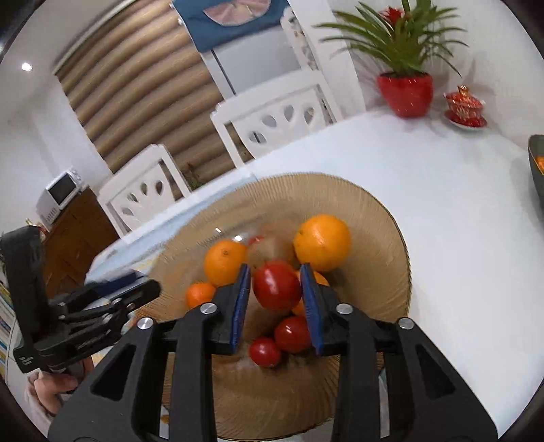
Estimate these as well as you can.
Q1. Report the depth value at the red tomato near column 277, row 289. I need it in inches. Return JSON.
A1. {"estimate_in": 4.2}

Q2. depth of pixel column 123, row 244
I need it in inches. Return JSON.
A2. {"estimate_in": 20.9}

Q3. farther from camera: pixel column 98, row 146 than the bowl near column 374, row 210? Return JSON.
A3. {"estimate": true}

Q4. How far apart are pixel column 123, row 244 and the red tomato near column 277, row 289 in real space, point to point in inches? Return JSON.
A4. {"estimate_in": 24.9}

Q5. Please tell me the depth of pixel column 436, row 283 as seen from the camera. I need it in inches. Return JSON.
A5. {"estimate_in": 6.3}

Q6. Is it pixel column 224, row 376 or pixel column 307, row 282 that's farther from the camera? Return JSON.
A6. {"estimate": "pixel column 224, row 376"}

